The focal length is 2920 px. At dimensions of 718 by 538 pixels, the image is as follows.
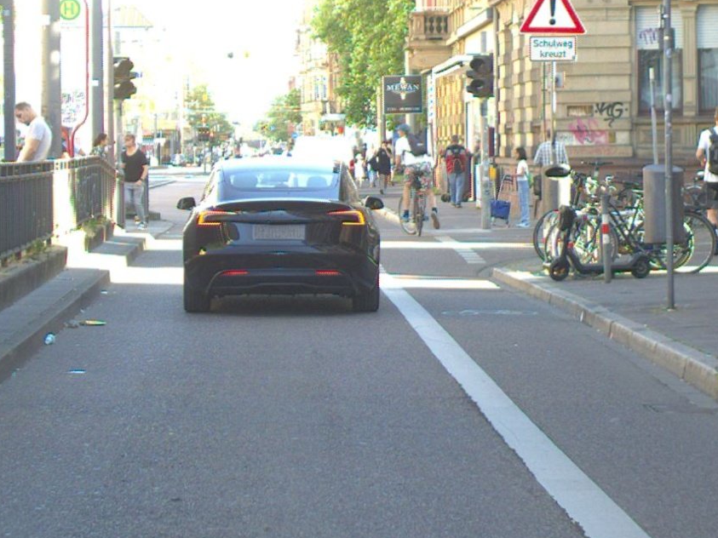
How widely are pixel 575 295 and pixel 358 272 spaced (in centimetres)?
414

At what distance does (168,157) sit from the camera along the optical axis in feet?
167

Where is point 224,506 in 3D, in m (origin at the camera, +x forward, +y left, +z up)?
(12.81, 0.59, -1.03)

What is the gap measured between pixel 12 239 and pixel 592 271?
28.9ft

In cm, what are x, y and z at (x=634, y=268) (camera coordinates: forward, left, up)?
(3059, -288, 0)

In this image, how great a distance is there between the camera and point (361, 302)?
2645cm

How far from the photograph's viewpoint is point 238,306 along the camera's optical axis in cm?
2884

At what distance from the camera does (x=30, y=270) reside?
26769mm

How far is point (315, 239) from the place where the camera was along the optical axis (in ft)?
86.0

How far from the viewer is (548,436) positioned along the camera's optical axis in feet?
53.2

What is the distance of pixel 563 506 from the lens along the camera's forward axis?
42.6 ft

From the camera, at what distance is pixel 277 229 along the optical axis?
85.0 ft

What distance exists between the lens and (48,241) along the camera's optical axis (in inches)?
1119

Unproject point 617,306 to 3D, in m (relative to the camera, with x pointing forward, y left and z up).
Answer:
(26.93, -2.38, -0.34)

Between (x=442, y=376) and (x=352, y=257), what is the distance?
5.94 meters
